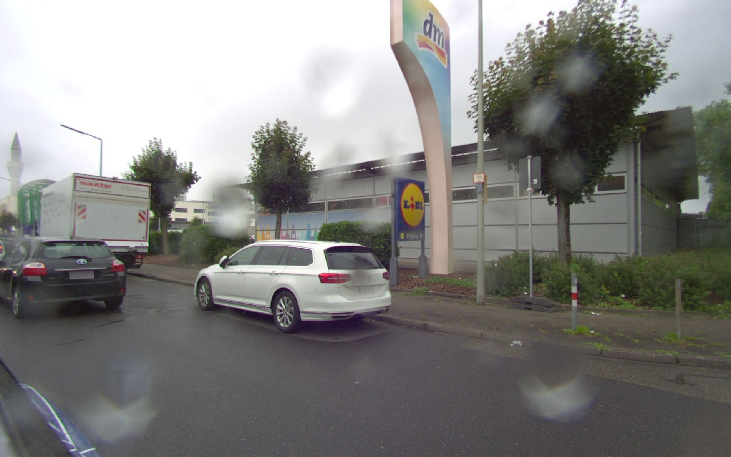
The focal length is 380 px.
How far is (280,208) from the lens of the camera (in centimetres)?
1715

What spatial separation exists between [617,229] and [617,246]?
23.0 inches

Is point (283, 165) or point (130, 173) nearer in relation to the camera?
point (283, 165)

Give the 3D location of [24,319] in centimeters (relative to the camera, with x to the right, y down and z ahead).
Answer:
(-597, 154, 661)

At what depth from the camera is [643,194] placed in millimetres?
13052

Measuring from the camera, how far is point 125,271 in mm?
7644

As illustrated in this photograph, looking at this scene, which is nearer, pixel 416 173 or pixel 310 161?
pixel 310 161

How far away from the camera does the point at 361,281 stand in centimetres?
588

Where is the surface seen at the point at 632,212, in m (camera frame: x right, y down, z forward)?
(8.98, -0.51, 13.05)

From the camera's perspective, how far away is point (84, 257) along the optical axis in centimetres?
702

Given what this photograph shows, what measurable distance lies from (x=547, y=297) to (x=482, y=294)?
4.46ft

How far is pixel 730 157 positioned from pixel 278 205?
28964 mm

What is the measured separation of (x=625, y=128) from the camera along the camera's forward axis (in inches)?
374

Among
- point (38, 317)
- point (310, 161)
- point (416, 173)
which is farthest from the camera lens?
point (416, 173)

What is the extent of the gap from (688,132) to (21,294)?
64.3ft

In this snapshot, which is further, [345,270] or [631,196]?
[631,196]

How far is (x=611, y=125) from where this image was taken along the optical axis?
8.71 m

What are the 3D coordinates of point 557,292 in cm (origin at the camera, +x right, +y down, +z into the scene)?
(402, 130, 808)

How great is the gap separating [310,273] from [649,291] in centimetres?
646

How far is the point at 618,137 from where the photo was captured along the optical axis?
8658 millimetres

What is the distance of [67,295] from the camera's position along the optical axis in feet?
22.3

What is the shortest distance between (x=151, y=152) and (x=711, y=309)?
26922 mm

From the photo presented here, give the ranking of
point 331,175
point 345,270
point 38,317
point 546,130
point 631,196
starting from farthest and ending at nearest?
1. point 331,175
2. point 631,196
3. point 546,130
4. point 38,317
5. point 345,270
